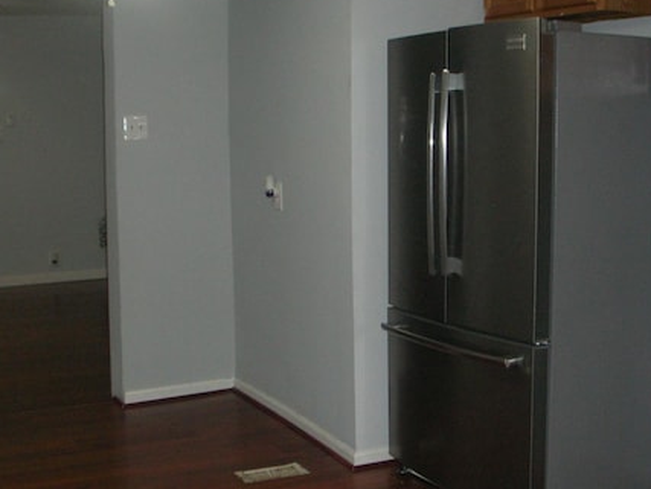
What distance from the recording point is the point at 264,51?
4.82 meters

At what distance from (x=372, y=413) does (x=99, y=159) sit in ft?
19.1

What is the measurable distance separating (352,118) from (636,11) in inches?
46.5

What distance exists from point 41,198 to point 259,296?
15.2ft

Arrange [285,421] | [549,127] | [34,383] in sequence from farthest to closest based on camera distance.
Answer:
[34,383] > [285,421] > [549,127]

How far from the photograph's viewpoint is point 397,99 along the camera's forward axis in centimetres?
393

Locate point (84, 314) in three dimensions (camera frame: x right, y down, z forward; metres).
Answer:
(-1.89, 0.55, 7.67)

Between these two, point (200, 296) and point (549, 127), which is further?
point (200, 296)

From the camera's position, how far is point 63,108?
9073mm

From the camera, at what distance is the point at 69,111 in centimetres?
910

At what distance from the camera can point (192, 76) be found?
17.0 feet

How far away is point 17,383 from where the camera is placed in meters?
5.67

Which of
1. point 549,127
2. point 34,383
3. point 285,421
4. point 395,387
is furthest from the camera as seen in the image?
point 34,383

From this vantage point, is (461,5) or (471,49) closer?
(471,49)

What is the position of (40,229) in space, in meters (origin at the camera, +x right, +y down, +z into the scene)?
(-2.64, -0.14, 9.06)

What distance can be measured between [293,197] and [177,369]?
1.31 m

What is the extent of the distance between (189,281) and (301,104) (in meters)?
1.32

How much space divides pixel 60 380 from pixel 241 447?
1700mm

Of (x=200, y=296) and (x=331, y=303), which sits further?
(x=200, y=296)

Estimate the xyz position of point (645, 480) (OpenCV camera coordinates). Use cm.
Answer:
(119, 88, 362)

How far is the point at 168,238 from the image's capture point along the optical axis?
5.22 meters

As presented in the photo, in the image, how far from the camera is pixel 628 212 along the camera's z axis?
346 cm

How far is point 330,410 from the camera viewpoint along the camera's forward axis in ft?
14.5
